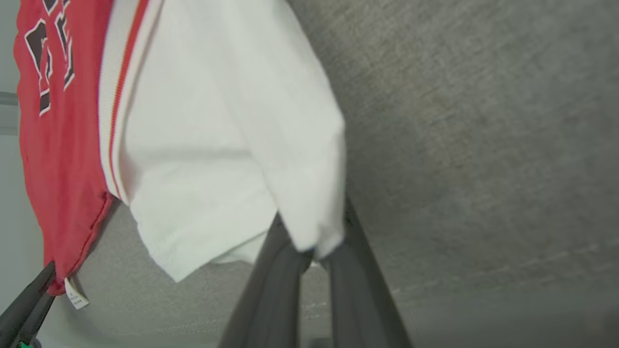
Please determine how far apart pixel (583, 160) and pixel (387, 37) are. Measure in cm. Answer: Approximately 5 centimetres.
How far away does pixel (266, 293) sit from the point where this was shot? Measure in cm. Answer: Maybe 6 centimetres.
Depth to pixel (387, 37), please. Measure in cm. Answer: The depth is 8 centimetres.
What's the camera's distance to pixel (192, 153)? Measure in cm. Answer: Around 12 centimetres.
